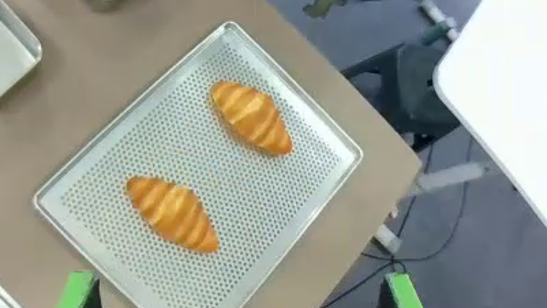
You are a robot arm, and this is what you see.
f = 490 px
In real life, the one that is shorter in length out of the tray at pixel (261, 199) and the golden croissant-shaped bread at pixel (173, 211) is the golden croissant-shaped bread.
The photo shows the golden croissant-shaped bread, relative to the tray at pixel (261, 199), on the left.
